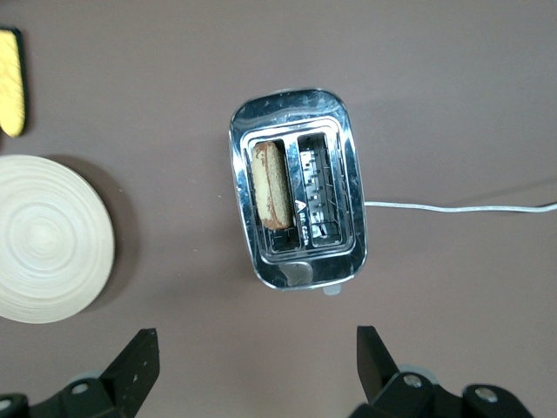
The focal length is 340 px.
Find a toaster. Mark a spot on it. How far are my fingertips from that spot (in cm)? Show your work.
Where the fingertips would meet: at (258, 333), depth ~ 16.4 cm
Toaster: at (298, 187), depth ~ 41.8 cm
Ahead = object depth - fingertip depth = 41.8 - 16.4 = 25.4 cm
Right of the fingertips ~ 3.2 cm
Down from the fingertips ~ -8.8 cm
Straight-line distance = sqrt(ahead**2 + right**2 + down**2) = sqrt(25.4**2 + 3.2**2 + (-8.8)**2) = 27.1 cm
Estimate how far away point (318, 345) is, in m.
0.631
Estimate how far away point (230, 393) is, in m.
0.652
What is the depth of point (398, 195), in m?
0.590
